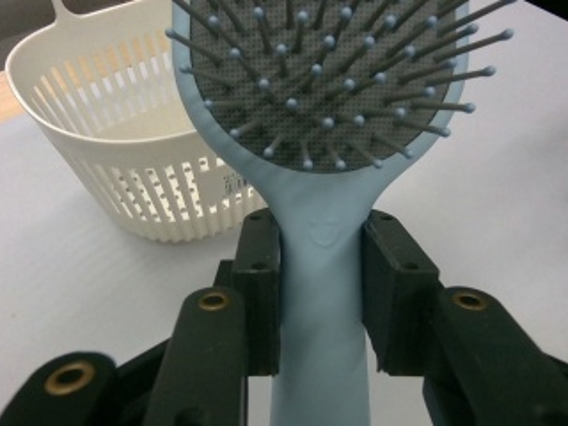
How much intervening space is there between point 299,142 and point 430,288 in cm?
4.1

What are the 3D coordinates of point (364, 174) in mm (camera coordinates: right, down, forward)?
(18, -9, 87)

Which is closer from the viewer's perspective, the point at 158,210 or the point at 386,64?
the point at 386,64

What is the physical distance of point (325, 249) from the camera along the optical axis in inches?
3.59

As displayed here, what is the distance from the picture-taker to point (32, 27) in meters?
1.542

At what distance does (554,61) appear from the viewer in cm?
37.9

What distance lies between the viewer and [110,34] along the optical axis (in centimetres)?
22.1

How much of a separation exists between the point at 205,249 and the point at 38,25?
178.3 cm

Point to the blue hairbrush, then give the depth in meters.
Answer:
[327,134], 0.085 meters

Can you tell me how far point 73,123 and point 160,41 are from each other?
0.074m

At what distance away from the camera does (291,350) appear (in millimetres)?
92

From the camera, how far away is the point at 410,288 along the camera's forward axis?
7.5 cm

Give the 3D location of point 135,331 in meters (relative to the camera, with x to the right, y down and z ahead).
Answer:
(-0.085, 0.068, 0.220)

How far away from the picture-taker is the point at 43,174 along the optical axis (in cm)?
27.7

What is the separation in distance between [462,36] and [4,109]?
15.47 inches

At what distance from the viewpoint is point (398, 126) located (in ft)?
0.277

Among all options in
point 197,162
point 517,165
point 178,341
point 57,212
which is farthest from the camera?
point 517,165

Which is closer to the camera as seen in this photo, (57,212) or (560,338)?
(560,338)
